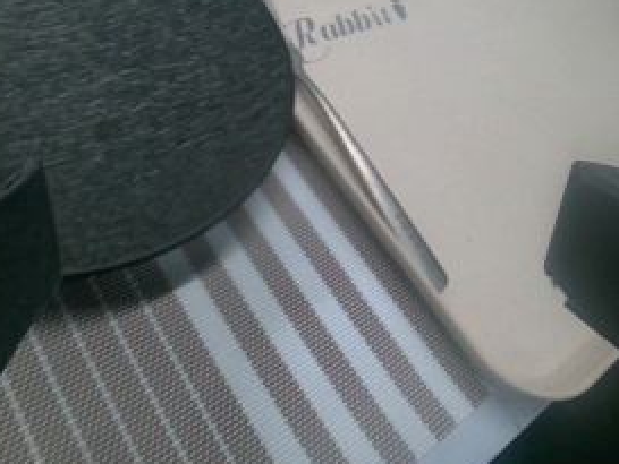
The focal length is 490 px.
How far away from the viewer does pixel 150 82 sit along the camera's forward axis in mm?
213

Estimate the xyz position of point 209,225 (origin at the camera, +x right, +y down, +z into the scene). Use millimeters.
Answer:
(-36, -3, 176)

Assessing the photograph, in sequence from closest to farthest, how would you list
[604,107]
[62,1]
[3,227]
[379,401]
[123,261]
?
[3,227]
[123,261]
[379,401]
[62,1]
[604,107]

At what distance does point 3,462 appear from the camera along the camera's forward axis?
0.470 ft

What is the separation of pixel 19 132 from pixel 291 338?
13.4cm

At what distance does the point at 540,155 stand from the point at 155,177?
211mm

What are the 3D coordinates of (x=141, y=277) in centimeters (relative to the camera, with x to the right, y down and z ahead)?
(-6.4, 1.7, 18.3)

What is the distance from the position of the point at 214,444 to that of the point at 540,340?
0.148 meters

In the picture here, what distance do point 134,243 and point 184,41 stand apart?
0.112 meters

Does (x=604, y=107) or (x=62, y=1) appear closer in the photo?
(x=62, y=1)

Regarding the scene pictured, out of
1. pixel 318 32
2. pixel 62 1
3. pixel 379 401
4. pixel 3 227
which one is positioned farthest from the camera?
pixel 318 32

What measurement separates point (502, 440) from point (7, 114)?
0.233 m

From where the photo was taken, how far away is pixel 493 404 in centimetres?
20.3

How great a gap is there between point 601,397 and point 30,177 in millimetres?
233

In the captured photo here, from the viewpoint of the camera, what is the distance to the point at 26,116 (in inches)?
7.43

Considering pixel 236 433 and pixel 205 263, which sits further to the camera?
pixel 205 263

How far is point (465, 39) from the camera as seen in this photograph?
314 millimetres

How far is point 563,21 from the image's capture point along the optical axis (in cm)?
35.9

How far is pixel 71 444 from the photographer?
151 mm

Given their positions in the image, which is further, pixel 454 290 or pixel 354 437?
pixel 454 290

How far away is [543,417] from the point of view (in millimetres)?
207

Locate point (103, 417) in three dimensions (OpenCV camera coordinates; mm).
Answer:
(-68, 61, 158)

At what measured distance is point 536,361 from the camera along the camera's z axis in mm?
218
